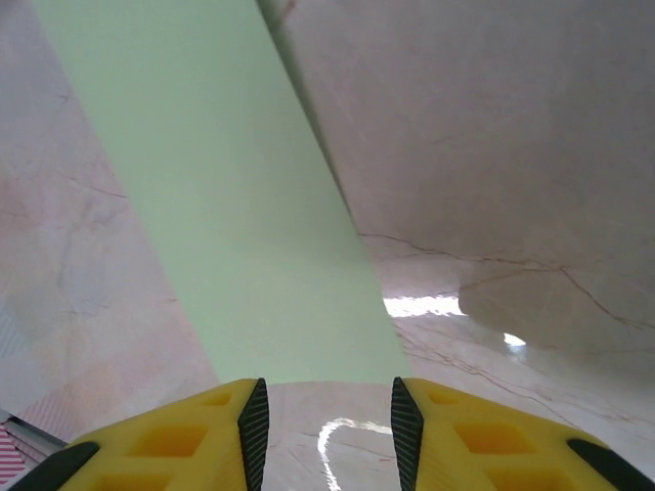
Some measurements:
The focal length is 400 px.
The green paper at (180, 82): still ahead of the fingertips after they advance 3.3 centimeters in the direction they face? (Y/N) Y
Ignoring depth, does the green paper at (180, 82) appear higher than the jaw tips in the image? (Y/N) Y
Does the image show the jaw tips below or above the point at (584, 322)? below
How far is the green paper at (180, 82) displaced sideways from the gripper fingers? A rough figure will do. 2 inches to the left
